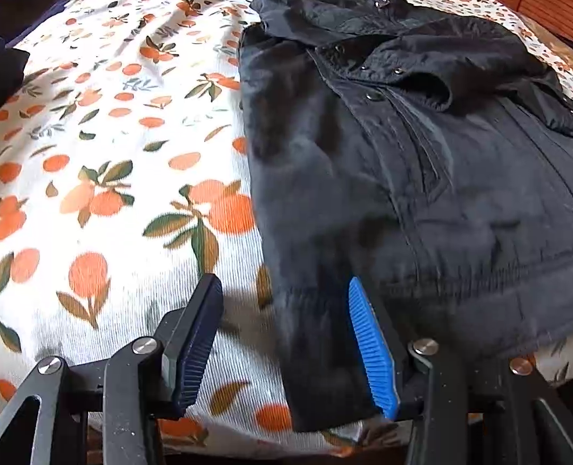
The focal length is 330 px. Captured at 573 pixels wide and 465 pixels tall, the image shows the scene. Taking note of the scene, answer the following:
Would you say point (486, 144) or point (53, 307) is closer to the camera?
point (53, 307)

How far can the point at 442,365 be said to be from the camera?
6.6 centimetres

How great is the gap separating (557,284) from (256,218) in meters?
0.165

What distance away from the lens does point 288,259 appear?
12.4 centimetres

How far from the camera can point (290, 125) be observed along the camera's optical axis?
0.597 ft

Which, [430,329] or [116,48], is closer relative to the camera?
[430,329]

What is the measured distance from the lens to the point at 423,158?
175 mm

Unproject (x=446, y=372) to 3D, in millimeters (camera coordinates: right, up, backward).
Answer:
(36, -32, -64)

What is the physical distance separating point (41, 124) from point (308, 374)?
0.875 feet

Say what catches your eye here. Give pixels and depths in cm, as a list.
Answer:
- orange-print bed [94,141]: 19.6 cm
- black jacket [429,175]: 16.5 cm

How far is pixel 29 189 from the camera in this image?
0.159 meters

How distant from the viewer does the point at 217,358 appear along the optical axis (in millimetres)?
117

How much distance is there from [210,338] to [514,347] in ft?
0.428

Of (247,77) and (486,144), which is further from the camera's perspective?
(247,77)

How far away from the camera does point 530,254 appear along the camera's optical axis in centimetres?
14.0

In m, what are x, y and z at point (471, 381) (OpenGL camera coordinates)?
(0.043, -0.036, -0.064)

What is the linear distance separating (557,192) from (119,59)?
0.414m

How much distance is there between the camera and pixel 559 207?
0.167m
